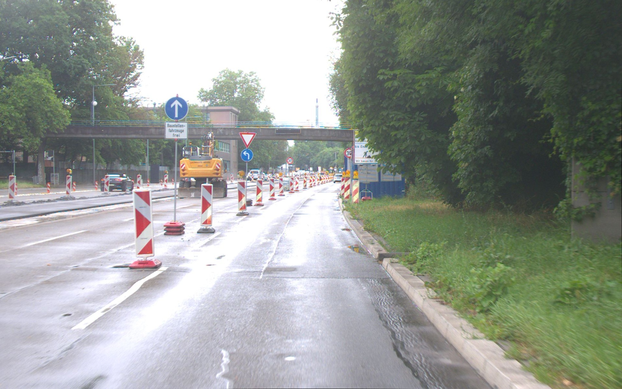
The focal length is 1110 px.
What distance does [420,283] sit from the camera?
14.1 metres

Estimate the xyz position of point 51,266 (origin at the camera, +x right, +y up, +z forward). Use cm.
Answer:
(-403, -118, 1739)

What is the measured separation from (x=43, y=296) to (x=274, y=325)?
3779 mm

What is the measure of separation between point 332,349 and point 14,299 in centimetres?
508

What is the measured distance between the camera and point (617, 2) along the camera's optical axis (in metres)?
15.9

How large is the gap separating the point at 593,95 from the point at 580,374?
9.40 m

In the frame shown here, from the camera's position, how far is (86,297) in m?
13.4

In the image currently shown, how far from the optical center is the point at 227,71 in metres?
28.0

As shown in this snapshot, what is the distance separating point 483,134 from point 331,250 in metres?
3.94

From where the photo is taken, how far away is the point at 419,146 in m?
27.6

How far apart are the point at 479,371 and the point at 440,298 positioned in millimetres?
3670

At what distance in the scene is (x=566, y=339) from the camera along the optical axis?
8.28 m

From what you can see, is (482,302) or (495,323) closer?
(495,323)

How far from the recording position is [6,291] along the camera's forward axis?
1396 cm

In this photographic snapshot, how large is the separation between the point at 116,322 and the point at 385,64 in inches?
711

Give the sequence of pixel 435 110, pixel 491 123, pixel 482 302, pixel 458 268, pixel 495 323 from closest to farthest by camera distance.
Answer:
1. pixel 495 323
2. pixel 482 302
3. pixel 458 268
4. pixel 491 123
5. pixel 435 110

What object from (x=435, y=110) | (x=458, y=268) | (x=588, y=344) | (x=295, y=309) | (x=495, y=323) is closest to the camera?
(x=588, y=344)

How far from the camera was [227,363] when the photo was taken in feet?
29.2

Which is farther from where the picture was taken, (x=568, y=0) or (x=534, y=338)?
(x=568, y=0)

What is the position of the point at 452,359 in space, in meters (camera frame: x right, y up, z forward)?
(1.19, -1.39, 9.22)

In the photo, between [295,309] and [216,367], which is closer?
[216,367]

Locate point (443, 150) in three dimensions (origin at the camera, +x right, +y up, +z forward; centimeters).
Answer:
(339, 99, 2789)

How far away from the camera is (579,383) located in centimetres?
737
